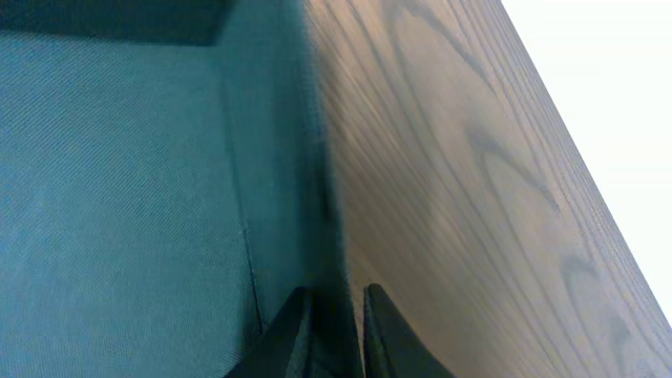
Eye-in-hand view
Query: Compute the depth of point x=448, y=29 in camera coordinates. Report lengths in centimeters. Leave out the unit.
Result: 22.6
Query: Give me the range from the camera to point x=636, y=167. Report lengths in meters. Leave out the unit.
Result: 0.289
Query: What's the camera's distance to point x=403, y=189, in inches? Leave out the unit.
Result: 7.6
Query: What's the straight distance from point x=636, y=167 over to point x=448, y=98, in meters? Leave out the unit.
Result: 0.202
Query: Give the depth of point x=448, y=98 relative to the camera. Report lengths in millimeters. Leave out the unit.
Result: 219
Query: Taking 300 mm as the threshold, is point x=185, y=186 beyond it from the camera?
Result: no
